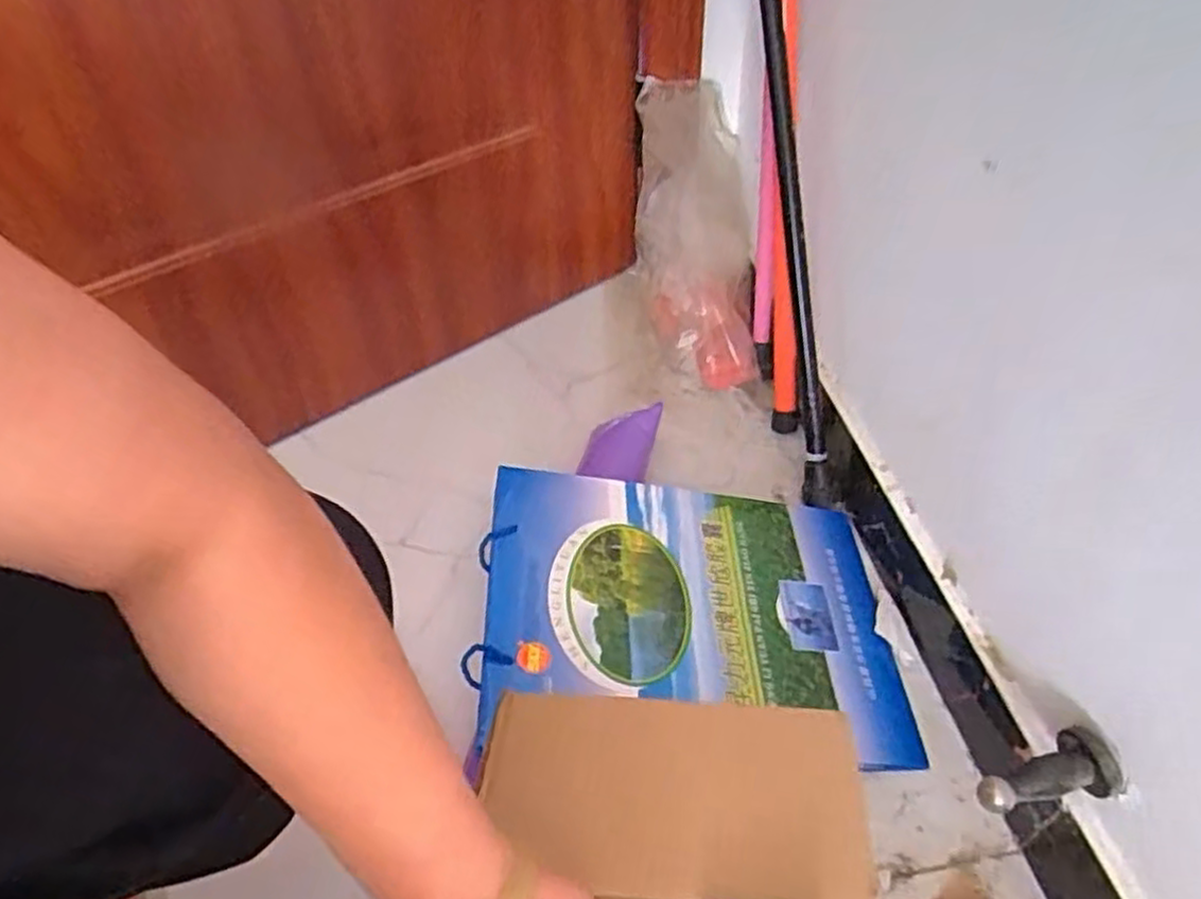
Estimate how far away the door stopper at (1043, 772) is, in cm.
47.6
